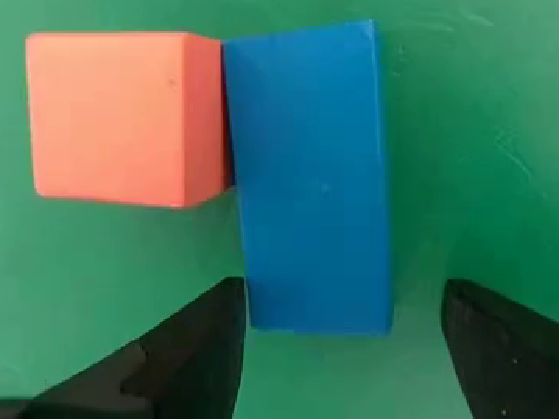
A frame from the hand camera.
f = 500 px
Supposing the image were spun a quarter turn four times, would the red cube seen at 125,119 lie to the left or right of the blue block seen at 310,178?
left
If the blue block seen at 310,178 is tapped gently on its right side as the camera sees it, so it shifts a bit, are the red cube seen at 125,119 and the blue block seen at 310,178 closer together or further apart afterwards?
closer together
